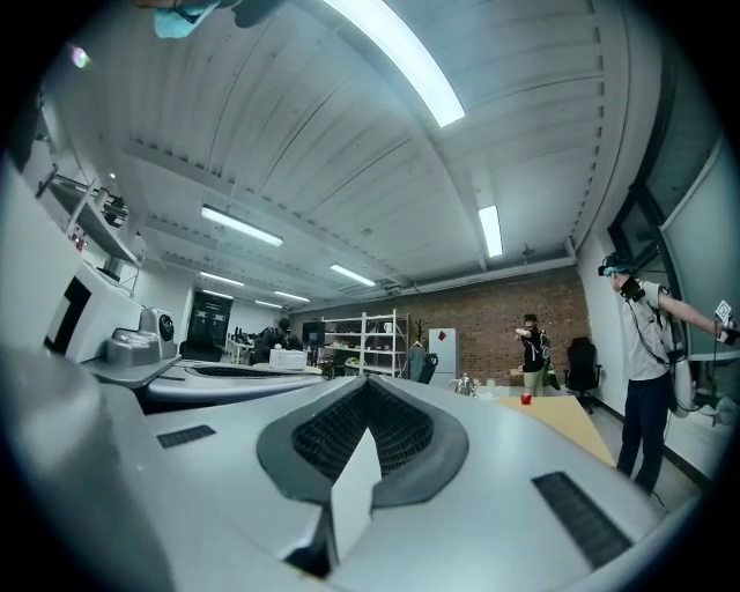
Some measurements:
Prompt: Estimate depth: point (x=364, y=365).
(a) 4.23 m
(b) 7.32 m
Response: a

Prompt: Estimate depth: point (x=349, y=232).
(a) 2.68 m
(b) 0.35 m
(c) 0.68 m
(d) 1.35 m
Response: a

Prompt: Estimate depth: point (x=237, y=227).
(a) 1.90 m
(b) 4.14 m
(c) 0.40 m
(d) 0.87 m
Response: a

